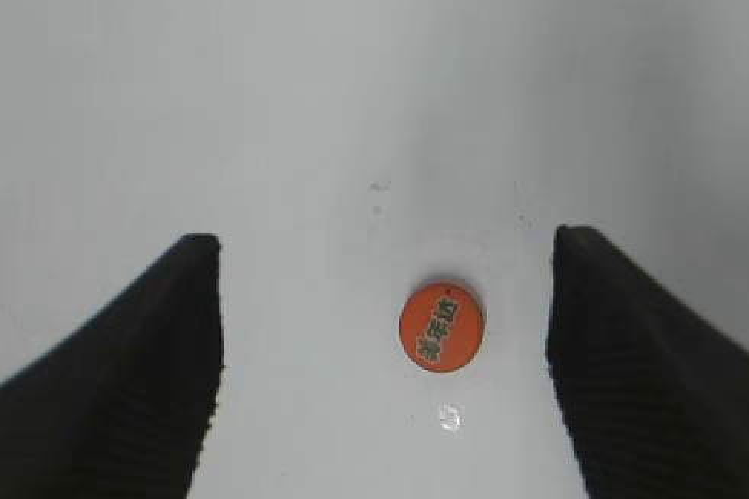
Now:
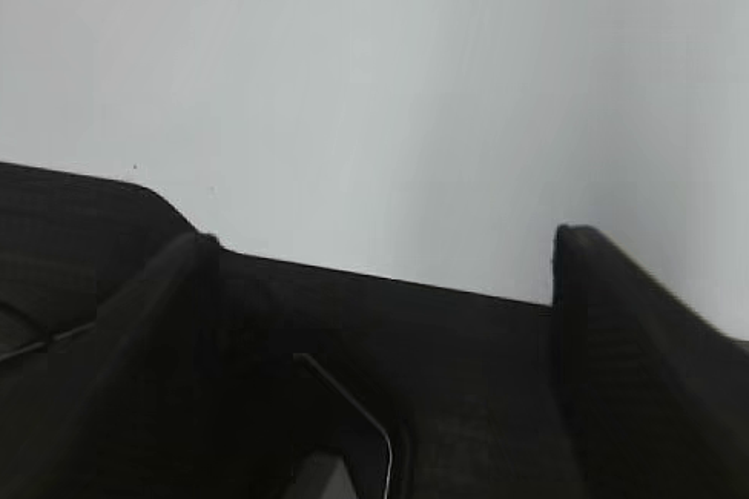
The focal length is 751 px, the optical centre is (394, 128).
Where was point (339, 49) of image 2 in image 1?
out of view
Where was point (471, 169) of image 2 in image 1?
out of view
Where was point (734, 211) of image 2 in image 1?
out of view
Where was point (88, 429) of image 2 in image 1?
on the gripper
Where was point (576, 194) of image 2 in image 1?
out of view
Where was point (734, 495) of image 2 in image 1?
on the gripper
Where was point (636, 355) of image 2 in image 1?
on the gripper
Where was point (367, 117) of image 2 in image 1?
out of view
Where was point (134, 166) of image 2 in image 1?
out of view
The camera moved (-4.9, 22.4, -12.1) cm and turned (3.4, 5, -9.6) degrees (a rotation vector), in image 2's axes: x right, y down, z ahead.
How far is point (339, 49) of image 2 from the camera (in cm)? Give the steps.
In image 1: out of view, so can't triangulate
Depth by eye ≈ 36.8 cm
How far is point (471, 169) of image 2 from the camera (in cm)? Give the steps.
In image 1: out of view, so can't triangulate
Depth by eye ≈ 35.1 cm
